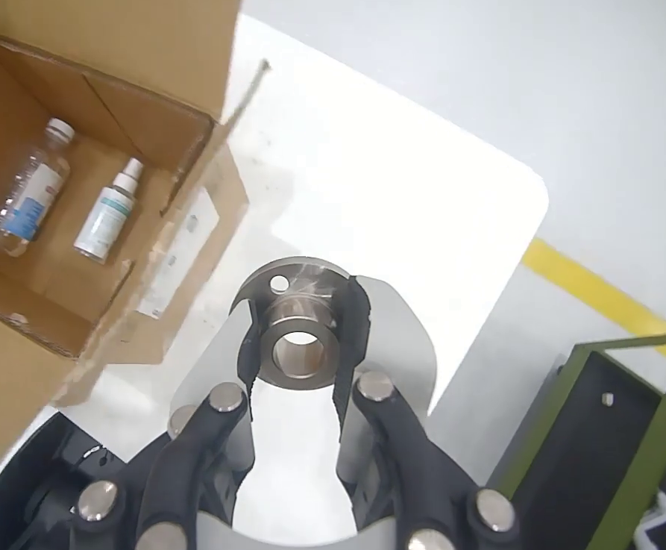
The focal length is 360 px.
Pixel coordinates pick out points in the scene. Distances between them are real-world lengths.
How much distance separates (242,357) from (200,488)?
4.1cm

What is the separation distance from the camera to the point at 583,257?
3.796 feet

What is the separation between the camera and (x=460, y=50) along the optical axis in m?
1.309

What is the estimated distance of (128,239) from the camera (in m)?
0.445

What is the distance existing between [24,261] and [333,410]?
43.9 cm

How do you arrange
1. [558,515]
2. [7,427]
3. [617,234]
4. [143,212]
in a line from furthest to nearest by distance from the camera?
[617,234]
[558,515]
[143,212]
[7,427]

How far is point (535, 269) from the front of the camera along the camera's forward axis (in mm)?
1139

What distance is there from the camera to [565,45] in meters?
1.354

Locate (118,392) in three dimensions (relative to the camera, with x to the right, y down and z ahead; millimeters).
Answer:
(-265, 144, 404)

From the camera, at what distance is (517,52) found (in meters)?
1.327

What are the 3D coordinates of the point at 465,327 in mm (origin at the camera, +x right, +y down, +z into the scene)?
(157, 65, 445)

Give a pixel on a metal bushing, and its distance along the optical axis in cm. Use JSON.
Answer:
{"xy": [291, 301], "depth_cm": 12.4}

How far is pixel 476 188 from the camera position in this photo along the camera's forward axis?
492mm

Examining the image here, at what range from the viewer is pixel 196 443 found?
7.1 cm

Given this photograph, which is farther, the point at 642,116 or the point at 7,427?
the point at 642,116

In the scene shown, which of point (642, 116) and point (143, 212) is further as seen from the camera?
point (642, 116)

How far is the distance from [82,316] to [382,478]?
475mm

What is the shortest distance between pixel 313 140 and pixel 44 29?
11.98 inches
